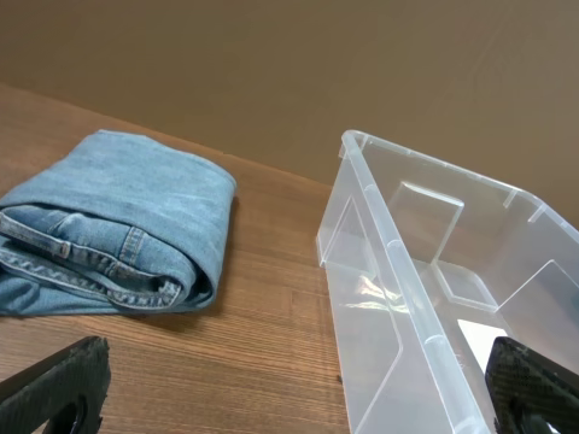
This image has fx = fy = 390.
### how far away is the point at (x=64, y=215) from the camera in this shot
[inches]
Estimated at 11.6 inches.

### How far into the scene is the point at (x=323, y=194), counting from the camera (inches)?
It's about 23.4 inches away.

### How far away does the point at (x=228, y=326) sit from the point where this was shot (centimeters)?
Approximately 32.2 centimeters.

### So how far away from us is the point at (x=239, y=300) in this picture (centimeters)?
Maybe 35.0 centimeters.

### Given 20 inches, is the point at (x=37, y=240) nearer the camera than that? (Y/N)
Y

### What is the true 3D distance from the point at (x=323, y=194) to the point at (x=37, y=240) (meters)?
Around 0.393 meters, point to point.

